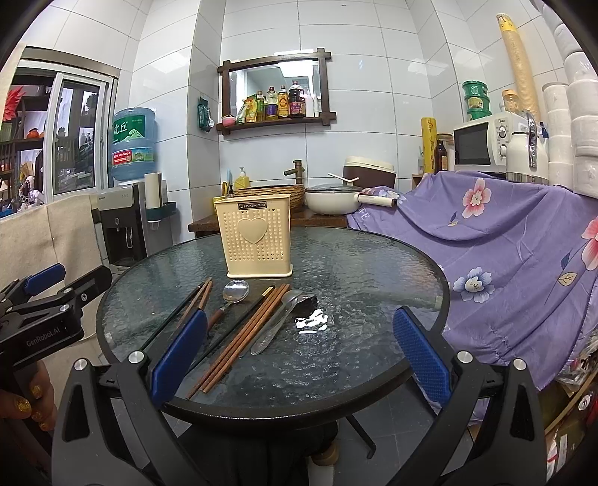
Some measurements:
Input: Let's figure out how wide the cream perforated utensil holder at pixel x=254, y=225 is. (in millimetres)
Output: About 133 mm.
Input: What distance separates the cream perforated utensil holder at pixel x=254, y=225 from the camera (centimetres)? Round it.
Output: About 42 cm.
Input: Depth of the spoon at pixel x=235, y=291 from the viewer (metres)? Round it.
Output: About 0.36 m.
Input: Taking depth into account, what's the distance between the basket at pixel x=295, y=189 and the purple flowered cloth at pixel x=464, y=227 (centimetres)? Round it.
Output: About 78 cm.
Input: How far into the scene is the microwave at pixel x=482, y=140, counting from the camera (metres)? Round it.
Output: About 0.67 m.
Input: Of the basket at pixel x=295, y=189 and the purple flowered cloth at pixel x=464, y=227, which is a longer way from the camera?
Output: The basket.
